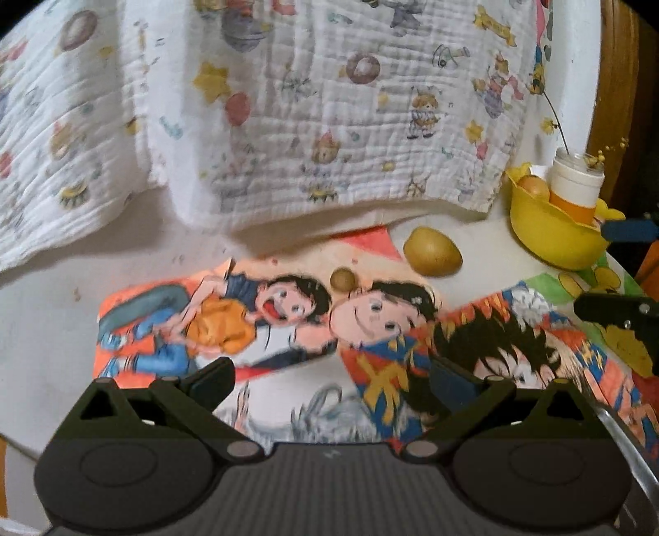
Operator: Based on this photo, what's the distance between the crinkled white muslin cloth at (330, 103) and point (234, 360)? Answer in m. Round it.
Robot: Somewhere around 0.25 metres.
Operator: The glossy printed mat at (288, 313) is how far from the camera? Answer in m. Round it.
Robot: Around 0.31 metres.
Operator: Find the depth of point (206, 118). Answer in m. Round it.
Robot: Approximately 0.18 metres.
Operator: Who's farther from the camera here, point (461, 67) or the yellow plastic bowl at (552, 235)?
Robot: The yellow plastic bowl at (552, 235) is further away.
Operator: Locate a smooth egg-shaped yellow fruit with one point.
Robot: (431, 251)
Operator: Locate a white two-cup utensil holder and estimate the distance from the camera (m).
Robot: The camera can't see the white two-cup utensil holder from here.
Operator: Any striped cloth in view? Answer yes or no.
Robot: no
